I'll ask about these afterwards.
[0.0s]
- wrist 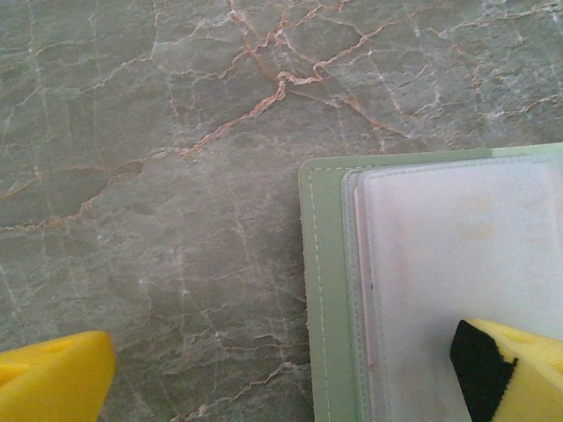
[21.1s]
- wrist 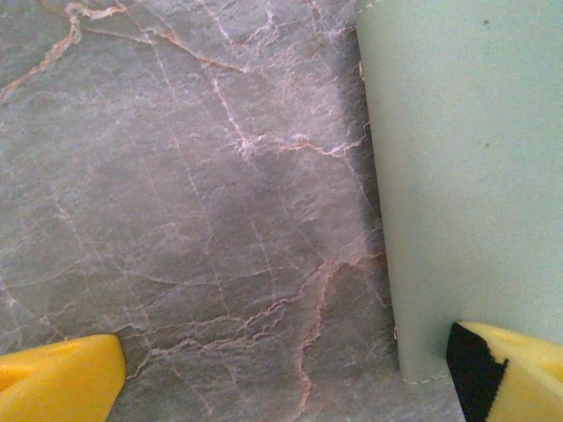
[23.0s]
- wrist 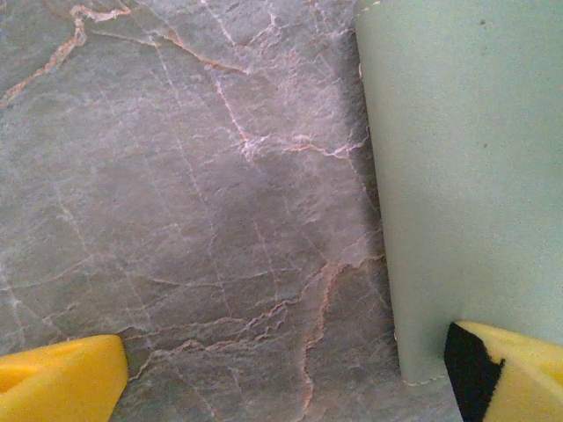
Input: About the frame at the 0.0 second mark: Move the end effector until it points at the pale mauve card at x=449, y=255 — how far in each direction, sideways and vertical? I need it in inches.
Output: Right: 2 inches, up: 1 inch.
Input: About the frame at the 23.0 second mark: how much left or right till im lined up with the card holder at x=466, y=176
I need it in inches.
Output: Right: 2 inches.
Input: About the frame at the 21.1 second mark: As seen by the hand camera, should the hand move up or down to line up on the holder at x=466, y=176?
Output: Up.
